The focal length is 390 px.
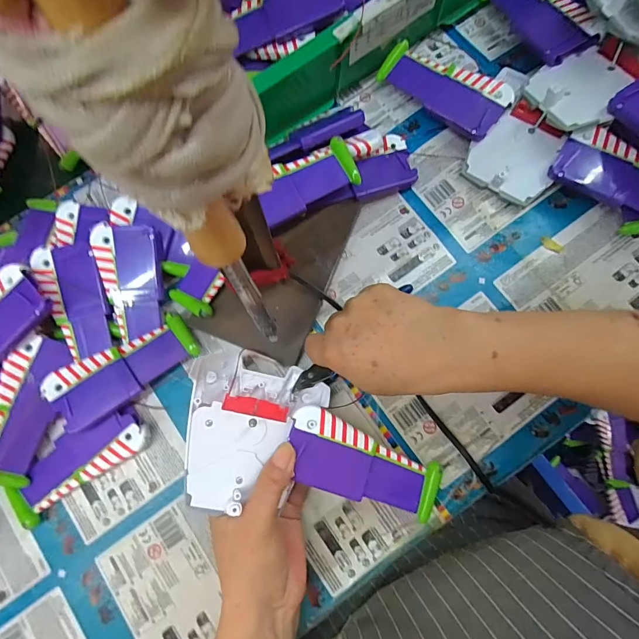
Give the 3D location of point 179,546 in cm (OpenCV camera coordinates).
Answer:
(-11.4, 18.5, 31.5)

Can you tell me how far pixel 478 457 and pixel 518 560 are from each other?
0.09 m

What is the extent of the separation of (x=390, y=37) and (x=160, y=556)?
0.49 m

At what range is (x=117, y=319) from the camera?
33.4cm

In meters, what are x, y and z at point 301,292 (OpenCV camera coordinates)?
(-0.016, -0.024, 0.335)

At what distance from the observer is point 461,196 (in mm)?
357

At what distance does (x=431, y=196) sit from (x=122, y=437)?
0.34 metres

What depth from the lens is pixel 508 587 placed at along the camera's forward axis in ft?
0.74

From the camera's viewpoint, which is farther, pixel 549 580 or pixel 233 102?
pixel 549 580

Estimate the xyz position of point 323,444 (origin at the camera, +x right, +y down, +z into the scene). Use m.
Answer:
(0.003, 0.091, 0.283)

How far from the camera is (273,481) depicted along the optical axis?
10.07 inches

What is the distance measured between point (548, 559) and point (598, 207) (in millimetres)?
290

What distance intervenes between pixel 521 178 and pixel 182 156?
0.34 metres

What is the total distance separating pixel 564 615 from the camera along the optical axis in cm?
19.7

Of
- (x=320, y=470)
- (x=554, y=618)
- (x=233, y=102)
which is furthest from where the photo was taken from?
(x=320, y=470)

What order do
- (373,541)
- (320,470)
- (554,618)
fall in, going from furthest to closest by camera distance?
(373,541), (320,470), (554,618)

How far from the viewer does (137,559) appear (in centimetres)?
31.3

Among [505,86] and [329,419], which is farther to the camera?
[505,86]

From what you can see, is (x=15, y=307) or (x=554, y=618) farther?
(x=15, y=307)

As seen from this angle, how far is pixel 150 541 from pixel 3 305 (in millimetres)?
223

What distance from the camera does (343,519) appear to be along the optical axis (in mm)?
315

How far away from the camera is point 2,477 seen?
30.8cm

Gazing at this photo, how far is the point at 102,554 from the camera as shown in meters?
0.31
